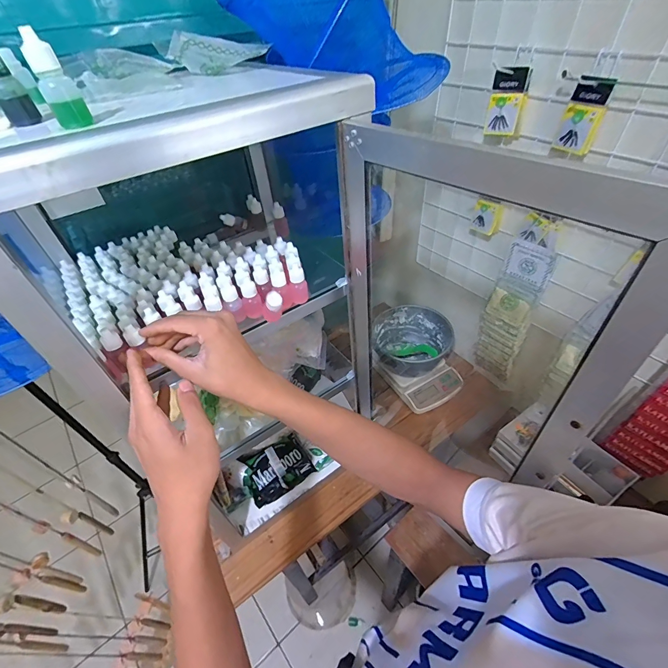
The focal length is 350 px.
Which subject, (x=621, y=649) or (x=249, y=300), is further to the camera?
(x=249, y=300)

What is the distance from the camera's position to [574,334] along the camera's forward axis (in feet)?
2.190

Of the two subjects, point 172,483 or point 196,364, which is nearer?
point 172,483

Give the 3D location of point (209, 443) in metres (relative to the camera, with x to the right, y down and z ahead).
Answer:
(-0.119, 0.105, 0.336)

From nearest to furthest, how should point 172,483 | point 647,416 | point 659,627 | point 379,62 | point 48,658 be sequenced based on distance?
point 659,627 < point 172,483 < point 379,62 < point 647,416 < point 48,658

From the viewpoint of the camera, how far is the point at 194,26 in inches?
19.47

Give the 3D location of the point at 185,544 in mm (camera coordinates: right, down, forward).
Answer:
(-130, 185, 307)

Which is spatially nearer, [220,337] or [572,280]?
[220,337]

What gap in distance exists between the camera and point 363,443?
41.1cm

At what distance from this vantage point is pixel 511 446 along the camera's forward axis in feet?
2.570

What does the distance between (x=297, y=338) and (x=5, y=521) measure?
29.82 inches

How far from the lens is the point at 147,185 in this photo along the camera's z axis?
0.690 meters

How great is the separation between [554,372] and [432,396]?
0.262 meters

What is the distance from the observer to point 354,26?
1.529 ft

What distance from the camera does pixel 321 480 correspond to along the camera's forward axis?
2.363ft

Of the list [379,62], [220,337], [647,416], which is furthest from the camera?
[647,416]

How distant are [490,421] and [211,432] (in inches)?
33.40

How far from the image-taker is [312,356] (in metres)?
0.658

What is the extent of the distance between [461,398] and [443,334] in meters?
0.203

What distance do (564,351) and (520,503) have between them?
477 mm

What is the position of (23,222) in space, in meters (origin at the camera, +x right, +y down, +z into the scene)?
(-0.389, -0.139, 0.438)

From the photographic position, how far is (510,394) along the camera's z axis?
0.901m

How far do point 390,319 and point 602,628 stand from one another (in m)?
0.756
